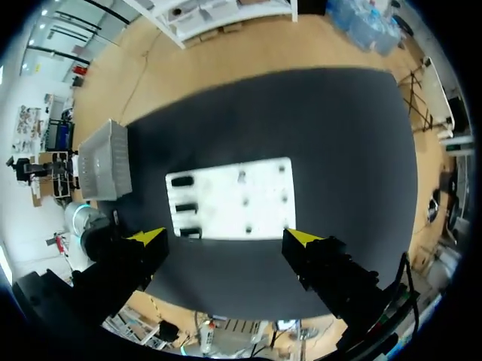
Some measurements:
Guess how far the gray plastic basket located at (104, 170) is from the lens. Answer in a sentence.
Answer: The camera is separated from the gray plastic basket located at (104, 170) by 0.501 m.
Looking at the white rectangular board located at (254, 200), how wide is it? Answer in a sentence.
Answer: To fit around the white rectangular board located at (254, 200), the fingers should spread 0.166 m.
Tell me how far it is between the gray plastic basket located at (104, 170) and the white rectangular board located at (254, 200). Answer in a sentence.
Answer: In the real scene, the gray plastic basket located at (104, 170) and the white rectangular board located at (254, 200) are separated by 0.599 m, point to point.
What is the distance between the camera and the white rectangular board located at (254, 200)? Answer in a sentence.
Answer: In this image, the depth of the white rectangular board located at (254, 200) is roughly 0.323 m.
